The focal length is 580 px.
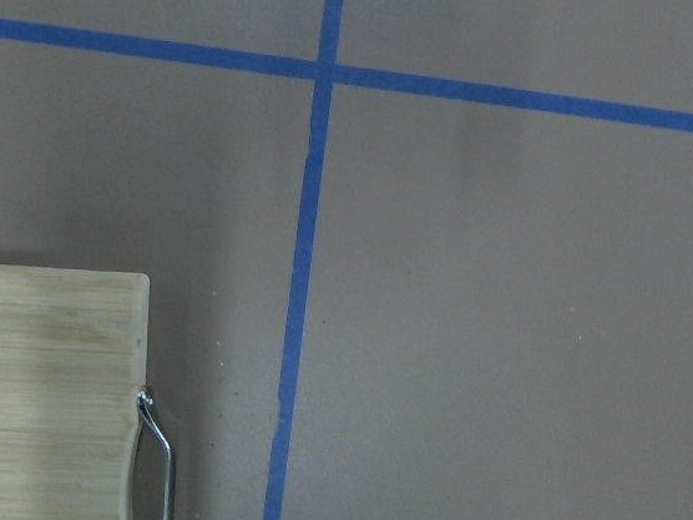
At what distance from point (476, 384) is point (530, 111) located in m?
0.173

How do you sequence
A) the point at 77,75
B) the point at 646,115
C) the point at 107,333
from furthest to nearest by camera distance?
the point at 646,115
the point at 77,75
the point at 107,333

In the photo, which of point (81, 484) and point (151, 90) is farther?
point (151, 90)

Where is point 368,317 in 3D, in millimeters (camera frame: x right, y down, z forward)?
(13, 35, 356)

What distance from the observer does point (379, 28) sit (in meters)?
0.347

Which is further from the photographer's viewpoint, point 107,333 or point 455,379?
point 455,379

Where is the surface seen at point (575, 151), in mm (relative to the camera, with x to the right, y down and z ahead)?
(143, -68, 360)

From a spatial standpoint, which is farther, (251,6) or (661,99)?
(661,99)

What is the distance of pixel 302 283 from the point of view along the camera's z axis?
1.152 ft

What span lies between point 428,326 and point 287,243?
101 millimetres

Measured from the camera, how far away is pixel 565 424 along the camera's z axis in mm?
369

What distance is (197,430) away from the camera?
0.349 m

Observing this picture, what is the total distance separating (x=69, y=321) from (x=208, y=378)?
8.8 centimetres

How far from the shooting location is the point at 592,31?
1.173ft

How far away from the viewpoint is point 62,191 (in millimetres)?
338

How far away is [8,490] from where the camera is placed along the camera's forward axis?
1.002 ft

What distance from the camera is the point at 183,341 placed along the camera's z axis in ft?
1.136

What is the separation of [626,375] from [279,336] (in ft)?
0.723

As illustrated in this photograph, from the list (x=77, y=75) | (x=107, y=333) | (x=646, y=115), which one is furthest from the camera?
(x=646, y=115)

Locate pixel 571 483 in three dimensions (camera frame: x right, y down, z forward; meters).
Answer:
(0.142, 0.141, 0.371)

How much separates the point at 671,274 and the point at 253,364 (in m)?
0.269

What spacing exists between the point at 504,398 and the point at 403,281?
98mm

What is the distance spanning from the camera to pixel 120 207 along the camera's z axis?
1.117ft
